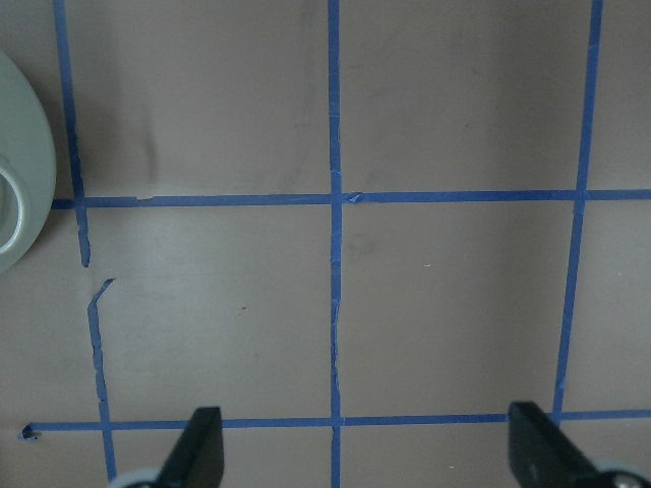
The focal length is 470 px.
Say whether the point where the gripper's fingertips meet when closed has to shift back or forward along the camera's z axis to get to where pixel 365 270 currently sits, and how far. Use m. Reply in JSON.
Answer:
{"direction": "forward", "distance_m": 0.308}

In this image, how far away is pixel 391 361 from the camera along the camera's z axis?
0.49 metres

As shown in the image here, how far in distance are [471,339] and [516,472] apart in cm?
35.9

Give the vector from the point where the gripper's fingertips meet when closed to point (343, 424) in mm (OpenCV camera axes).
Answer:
(2, 137, 346)

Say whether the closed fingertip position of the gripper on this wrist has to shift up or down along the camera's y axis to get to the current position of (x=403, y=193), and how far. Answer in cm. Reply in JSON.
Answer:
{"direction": "up", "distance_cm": 10.5}

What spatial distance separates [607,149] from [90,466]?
0.63 meters

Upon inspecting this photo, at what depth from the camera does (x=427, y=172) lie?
0.45m

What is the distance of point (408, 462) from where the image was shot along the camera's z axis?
1.698ft

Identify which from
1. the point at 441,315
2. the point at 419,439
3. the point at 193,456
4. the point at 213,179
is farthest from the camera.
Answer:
the point at 419,439

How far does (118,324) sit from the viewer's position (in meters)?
0.48

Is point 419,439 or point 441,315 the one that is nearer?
point 441,315

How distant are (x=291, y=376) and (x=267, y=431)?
70 mm

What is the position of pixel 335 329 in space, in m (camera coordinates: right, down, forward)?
(0.004, 0.091, 0.481)

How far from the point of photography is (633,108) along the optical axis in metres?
0.44

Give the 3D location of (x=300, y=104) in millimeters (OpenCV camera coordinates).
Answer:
(-29, -126, 433)

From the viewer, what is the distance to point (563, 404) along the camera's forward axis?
507mm

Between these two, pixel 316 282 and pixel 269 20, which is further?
pixel 316 282

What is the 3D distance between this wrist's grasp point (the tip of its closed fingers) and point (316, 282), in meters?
0.31

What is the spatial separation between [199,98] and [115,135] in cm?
8.7

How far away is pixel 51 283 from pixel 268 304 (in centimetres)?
21.5

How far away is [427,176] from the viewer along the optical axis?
45.0 centimetres

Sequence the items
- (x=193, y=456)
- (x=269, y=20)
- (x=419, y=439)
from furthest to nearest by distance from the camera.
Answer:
(x=419, y=439) → (x=269, y=20) → (x=193, y=456)

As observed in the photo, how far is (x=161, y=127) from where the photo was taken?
0.43m

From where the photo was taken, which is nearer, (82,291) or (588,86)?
(588,86)

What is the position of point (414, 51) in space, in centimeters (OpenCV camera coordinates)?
(7.5, -17.1, 42.5)

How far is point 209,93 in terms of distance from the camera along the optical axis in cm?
42.9

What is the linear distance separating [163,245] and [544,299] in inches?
15.22
